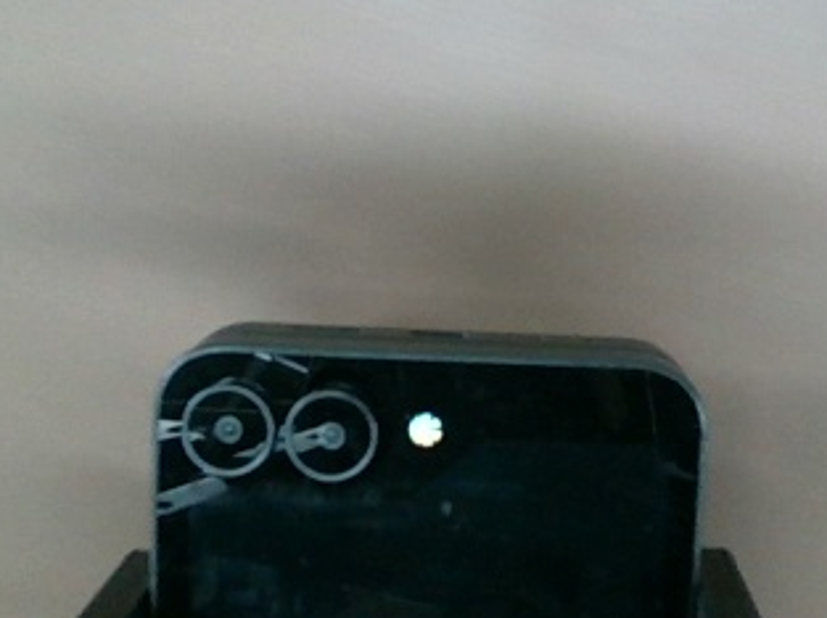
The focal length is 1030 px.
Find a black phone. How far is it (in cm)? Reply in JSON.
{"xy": [426, 532], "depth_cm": 13.1}
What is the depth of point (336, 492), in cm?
13.1
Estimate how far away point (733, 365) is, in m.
0.20
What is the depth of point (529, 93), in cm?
20.0
